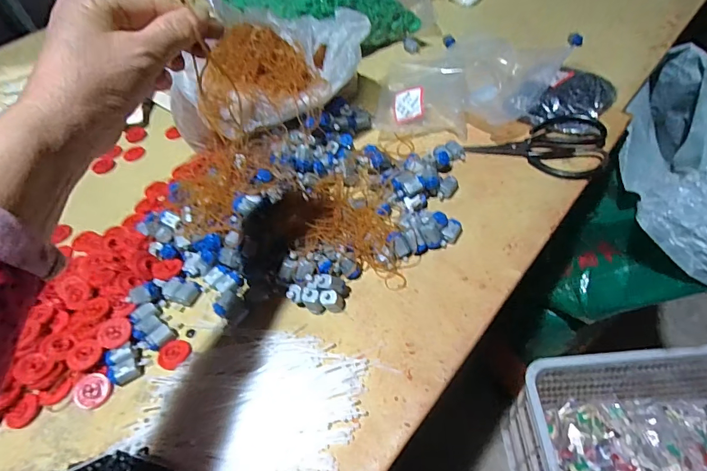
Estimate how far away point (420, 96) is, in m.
0.594
